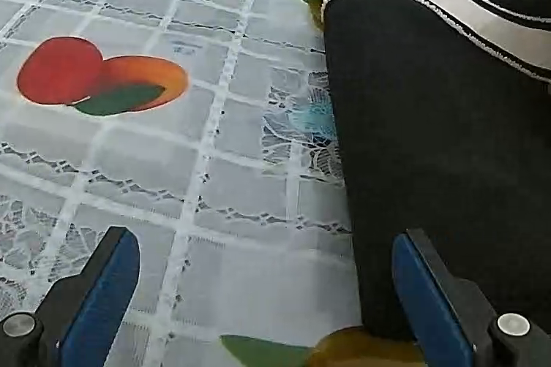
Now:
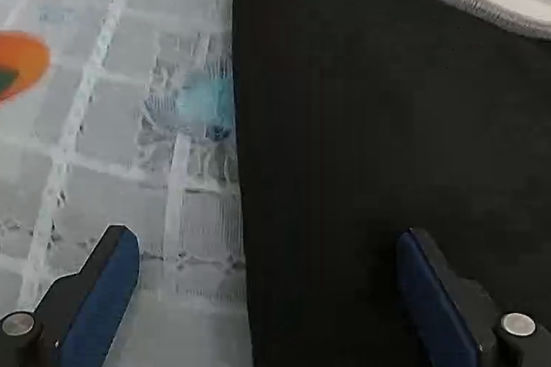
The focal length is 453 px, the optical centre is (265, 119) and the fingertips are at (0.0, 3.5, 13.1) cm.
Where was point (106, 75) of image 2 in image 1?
[232, 96]
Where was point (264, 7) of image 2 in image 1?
[354, 52]
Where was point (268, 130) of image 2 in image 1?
[361, 137]
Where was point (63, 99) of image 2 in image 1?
[201, 110]
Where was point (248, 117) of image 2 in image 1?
[346, 128]
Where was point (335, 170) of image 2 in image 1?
[410, 165]
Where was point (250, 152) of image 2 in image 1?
[349, 152]
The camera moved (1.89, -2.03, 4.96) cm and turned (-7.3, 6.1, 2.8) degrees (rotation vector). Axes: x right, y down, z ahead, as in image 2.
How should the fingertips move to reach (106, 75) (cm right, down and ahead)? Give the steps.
Same point in image 1: (232, 96)
Lens distortion: too large to triangulate
Estimated depth ≈ 15.3 cm
Right of the camera ≈ -5.7 cm
Down from the camera ≈ -1.6 cm
From the fingertips = (right, down, depth) - fingertips = (-5.7, -1.6, 15.3) - (0.0, 3.5, 13.1) = (-5.7, -5.1, 2.2) cm
Between the fingers? no
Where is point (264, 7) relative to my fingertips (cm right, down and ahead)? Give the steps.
Same point in image 1: (354, 52)
Lens distortion: small
With the camera's turn undone = (354, 52) rotated by (7.3, -6.1, -2.8) degrees = (302, -10)
Disparity in x = 302 - 264 = 38 px
Pixels from centre = 302 - 265 = 37 px
Depth = (focal length * move right - pixels from centre * move ahead) / disparity = (453 * 1.89 - 37 * 4.96) / 38 = (856.17 - 183.52) / 38 = 672.65 / 38 = 17.7 cm
Right of the camera = (x - centre x) * depth / focal length = (264 - 265) * 17.7 / 453 = 0.0 cm
Down from the camera = (y - centre y) * depth / focal length = (7 - 119) * 17.7 / 453 = -4.4 cm
From the fingertips = (right, down, depth) - fingertips = (0.0, -4.4, 17.7) - (0.0, 3.5, 13.1) = (0.0, -7.9, 4.6) cm
Between the fingers? no
